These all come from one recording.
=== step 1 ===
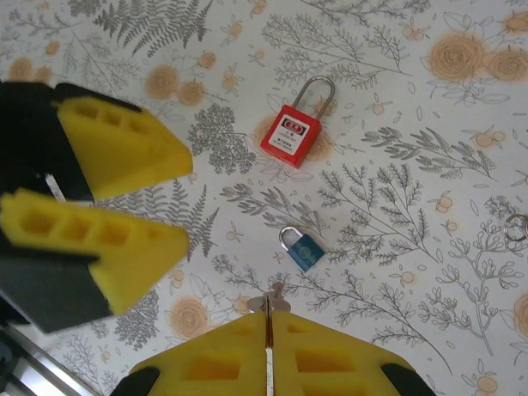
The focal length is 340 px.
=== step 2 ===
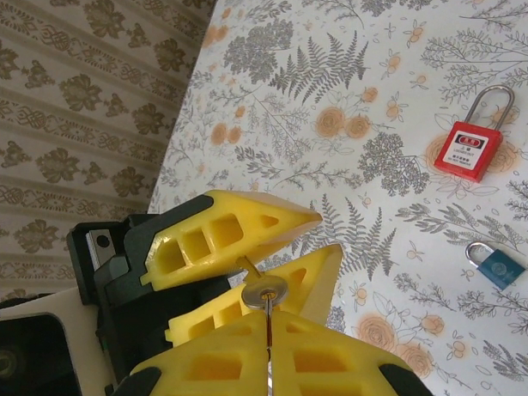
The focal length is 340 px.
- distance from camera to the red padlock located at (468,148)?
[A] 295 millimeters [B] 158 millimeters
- A
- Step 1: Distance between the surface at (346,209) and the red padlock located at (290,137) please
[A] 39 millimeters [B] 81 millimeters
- B
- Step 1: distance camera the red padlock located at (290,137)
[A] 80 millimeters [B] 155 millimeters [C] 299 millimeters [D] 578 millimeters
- C
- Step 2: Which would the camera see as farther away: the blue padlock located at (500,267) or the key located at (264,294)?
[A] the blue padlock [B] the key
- A
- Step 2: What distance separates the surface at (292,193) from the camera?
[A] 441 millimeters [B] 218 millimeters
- A
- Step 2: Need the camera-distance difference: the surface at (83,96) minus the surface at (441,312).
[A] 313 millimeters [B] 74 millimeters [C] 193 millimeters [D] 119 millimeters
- A
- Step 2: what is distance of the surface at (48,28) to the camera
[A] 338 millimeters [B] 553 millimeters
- B
